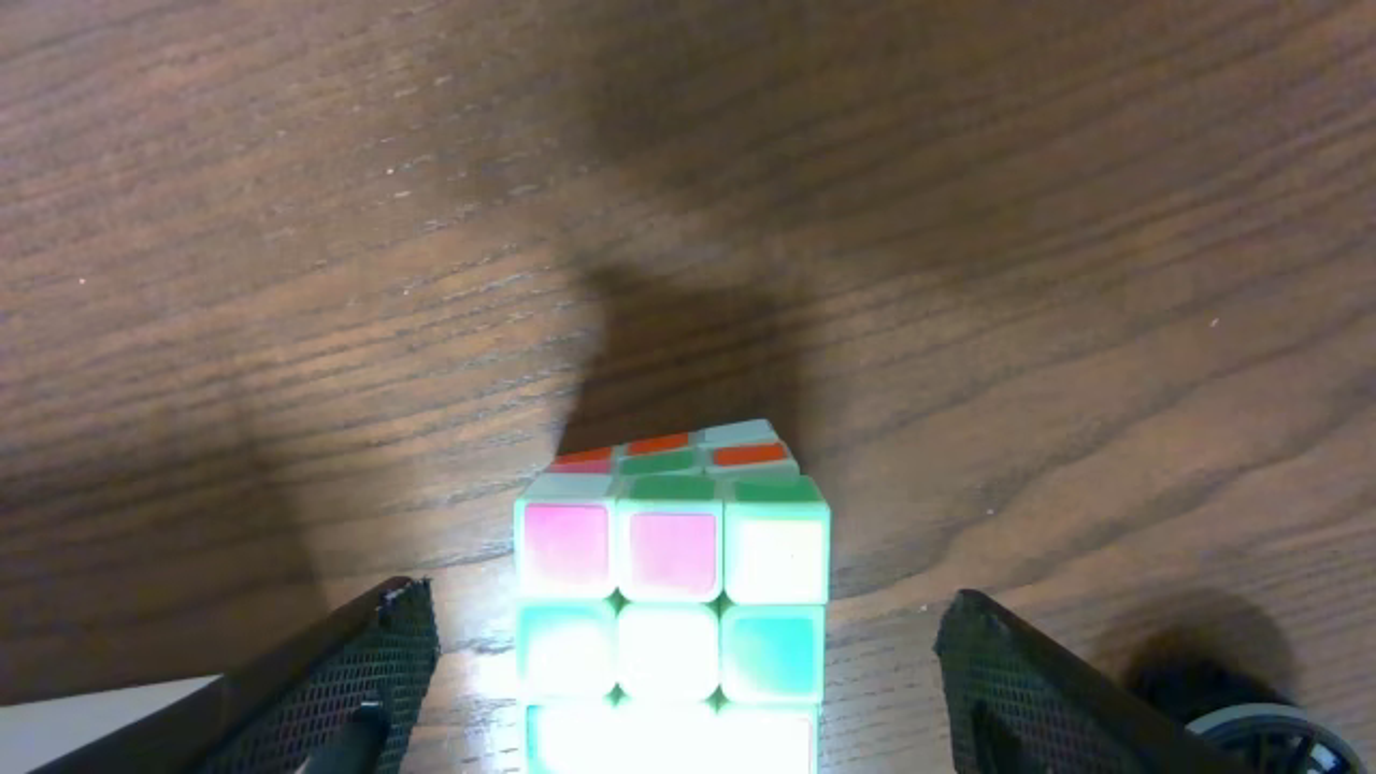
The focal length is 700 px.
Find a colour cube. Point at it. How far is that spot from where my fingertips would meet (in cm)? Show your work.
Where the fingertips would meet: pixel (680, 640), depth ≈ 9.5 cm
Colour cube: pixel (671, 523), depth ≈ 12.2 cm
Ahead = object depth − fingertip depth = 12.2 − 9.5 = 2.7 cm
Right of the fingertips ≈ -0.2 cm
Down from the fingertips ≈ -1.1 cm
Distance = √(ahead² + right² + down²) = √(2.7² + (-0.2)² + (-1.1)²) = 2.9 cm
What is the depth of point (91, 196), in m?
0.174
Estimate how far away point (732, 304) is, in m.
0.172
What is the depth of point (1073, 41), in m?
0.160
